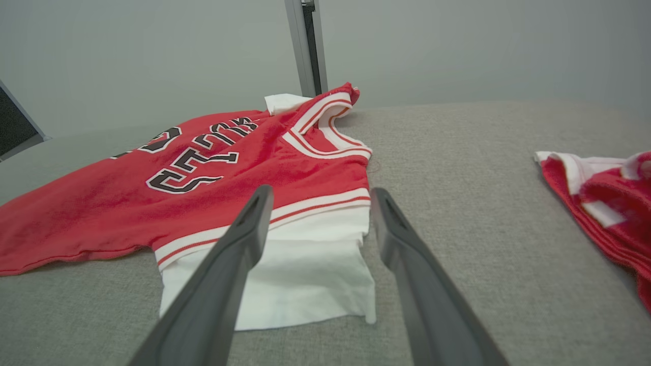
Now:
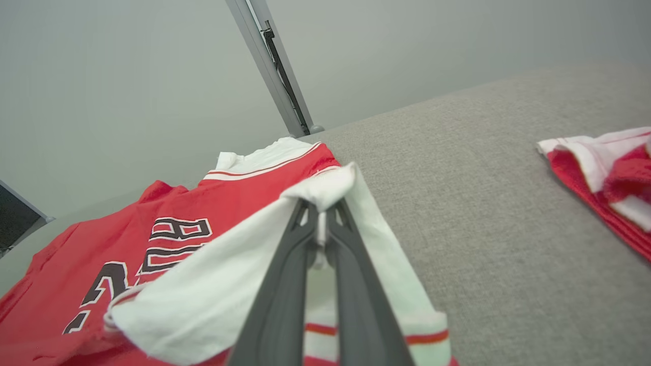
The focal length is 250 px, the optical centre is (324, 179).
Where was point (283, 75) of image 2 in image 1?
[313, 51]
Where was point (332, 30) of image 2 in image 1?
[371, 19]
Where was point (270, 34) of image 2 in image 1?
[311, 8]
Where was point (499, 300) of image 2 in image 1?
[481, 254]
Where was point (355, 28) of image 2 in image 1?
[393, 23]
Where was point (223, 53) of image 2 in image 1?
[261, 14]
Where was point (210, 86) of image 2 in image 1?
[241, 44]
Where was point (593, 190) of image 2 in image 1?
[571, 192]
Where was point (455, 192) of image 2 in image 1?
[459, 176]
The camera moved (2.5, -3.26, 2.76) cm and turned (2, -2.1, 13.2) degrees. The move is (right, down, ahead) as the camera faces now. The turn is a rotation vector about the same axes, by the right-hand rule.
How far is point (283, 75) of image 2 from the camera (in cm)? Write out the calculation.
Match in image 1: (313, 51)
Lens distortion: small
With the camera's turn undone = (313, 51) rotated by (-2, 2.1, -13.2) degrees = (295, 67)
Parallax in x = 295 - 283 = 12 px
Pixels from centre = 295 - 324 = -29 px
Depth = (focal length * move right - pixels from centre * move ahead) / parallax = (250 * 2.5 - (-29) * 2.76) / 12 = (625 - (-80.04)) / 12 = 705.04 / 12 = 58.8 cm
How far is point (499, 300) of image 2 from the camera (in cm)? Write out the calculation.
Match in image 1: (481, 254)
Lens distortion: small
With the camera's turn undone = (481, 254) rotated by (-2, 2.1, -13.2) degrees = (510, 225)
Parallax in y = 225 - 300 = -75 px
Pixels from centre = 225 - 179 = 46 px
Depth = (focal length * move down - pixels from centre * move ahead) / parallax = (250 * (-3.26) - 46 * 2.76) / (-75) = (-815 - 126.96) / (-75) = -941.96 / (-75) = 12.6 cm
